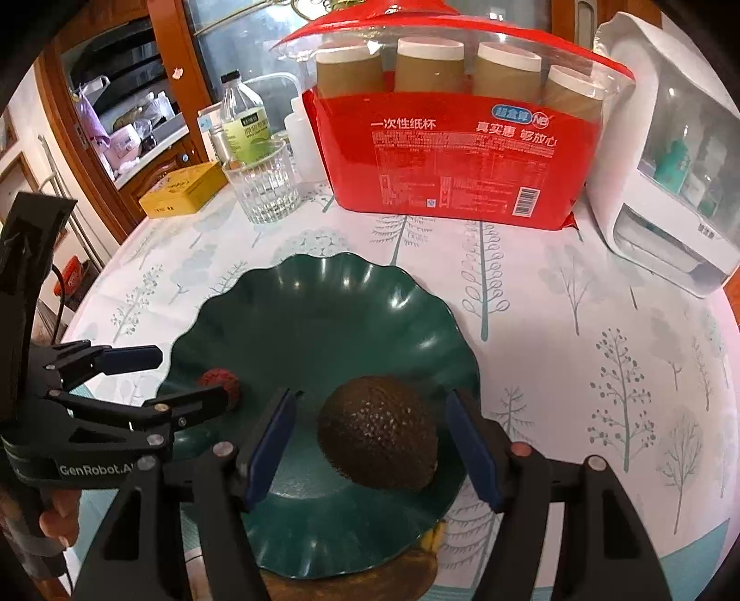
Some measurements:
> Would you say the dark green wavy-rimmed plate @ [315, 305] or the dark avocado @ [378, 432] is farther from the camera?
The dark green wavy-rimmed plate
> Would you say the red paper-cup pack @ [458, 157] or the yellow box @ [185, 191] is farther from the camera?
The yellow box
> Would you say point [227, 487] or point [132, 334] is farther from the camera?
Point [132, 334]
